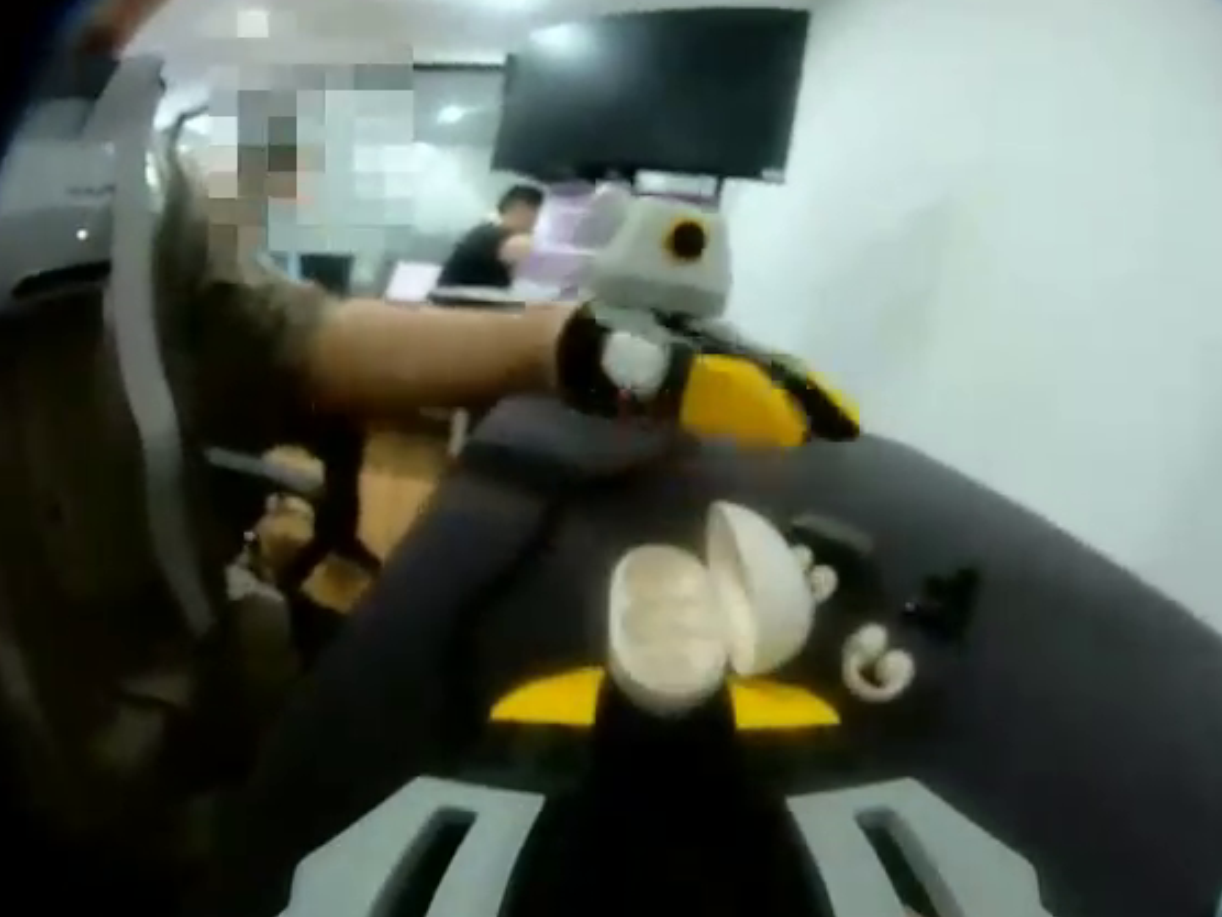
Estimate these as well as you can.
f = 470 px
Question: Edge to edge, how wide is the opened white charging case? Use inches.
Answer: 2.0 inches

Question: As seen in the photo, which lies farther from the camera: the dark wall screen or the opened white charging case?
Answer: The dark wall screen

Question: Could you estimate how far the white earphone is from the camera? Use inches.
Answer: 5.7 inches

